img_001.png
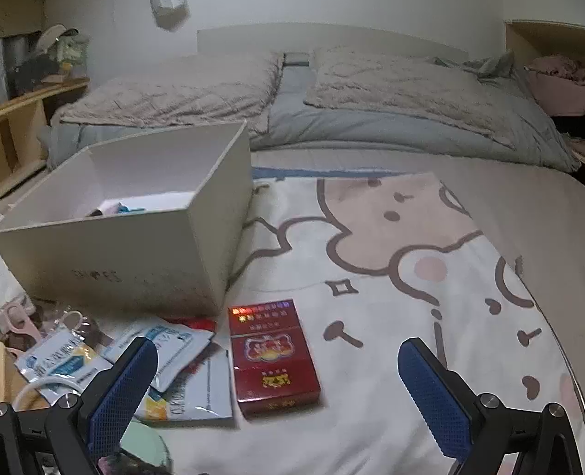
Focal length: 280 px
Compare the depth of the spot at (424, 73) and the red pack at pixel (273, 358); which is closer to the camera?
The red pack at pixel (273, 358).
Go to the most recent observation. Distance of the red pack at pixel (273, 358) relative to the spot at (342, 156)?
22.3 inches.
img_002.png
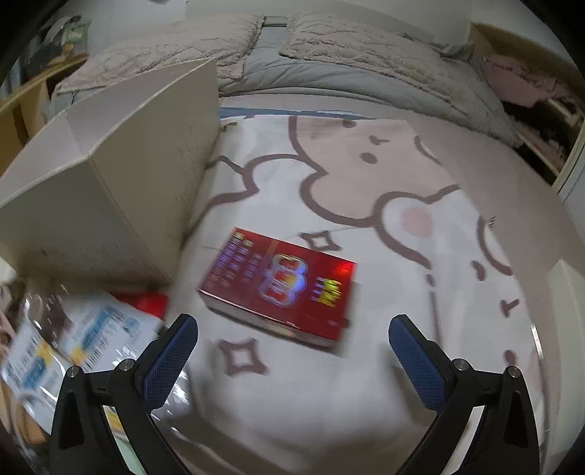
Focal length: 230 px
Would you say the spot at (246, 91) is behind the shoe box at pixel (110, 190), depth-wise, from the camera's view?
Yep.
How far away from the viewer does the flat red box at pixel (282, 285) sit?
5.2 inches.
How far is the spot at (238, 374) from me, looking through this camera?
4.6 inches.
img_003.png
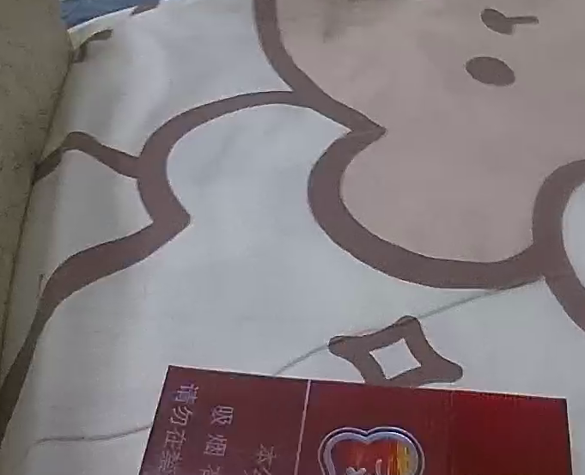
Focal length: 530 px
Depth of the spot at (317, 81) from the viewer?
9.3 inches.
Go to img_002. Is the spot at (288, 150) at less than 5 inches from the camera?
Nope.
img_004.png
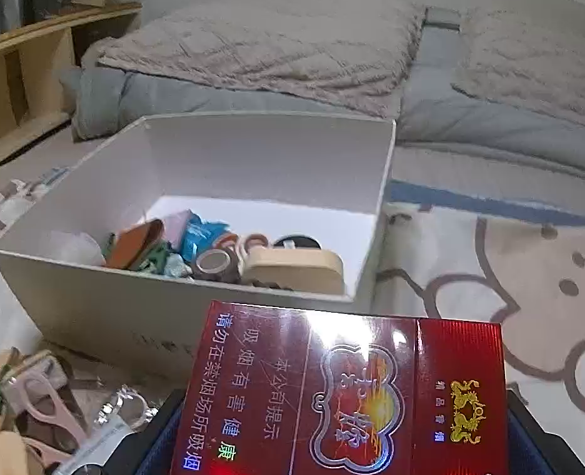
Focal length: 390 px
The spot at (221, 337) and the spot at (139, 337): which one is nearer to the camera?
The spot at (221, 337).
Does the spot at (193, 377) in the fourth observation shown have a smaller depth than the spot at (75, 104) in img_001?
Yep.
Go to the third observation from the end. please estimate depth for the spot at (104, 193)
2.9 inches.
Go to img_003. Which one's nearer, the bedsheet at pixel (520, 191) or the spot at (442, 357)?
The spot at (442, 357).
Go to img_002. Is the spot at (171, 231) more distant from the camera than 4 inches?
Yep.
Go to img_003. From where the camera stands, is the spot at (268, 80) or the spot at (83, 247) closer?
The spot at (83, 247).
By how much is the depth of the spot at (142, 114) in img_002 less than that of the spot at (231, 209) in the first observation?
8.4 inches.
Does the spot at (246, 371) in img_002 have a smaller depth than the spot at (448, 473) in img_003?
Nope.
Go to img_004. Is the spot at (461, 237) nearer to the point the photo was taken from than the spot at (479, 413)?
Nope.
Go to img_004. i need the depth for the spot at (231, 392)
3.7 inches.
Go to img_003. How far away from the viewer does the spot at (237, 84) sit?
9.2 inches.
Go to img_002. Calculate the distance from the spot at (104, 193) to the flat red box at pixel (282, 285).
4.3 inches.
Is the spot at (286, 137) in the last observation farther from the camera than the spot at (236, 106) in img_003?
Yep.
